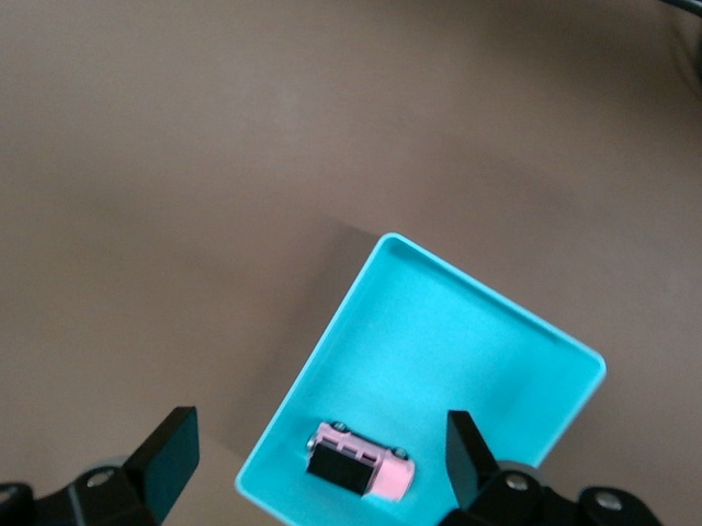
How much should the end effector move right or left, up or down, and forward or back to get to the pink jeep toy? Measure in cm. Leave out the unit. Positive means right and up and forward.
(+0.9, -19.6, +29.1)
